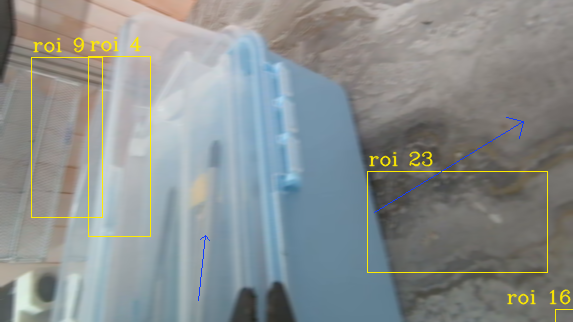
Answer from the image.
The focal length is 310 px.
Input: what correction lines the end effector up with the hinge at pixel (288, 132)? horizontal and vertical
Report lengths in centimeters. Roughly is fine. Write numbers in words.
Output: right two centimetres, up three centimetres
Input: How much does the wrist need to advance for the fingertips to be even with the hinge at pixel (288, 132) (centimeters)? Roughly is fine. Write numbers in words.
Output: five centimetres
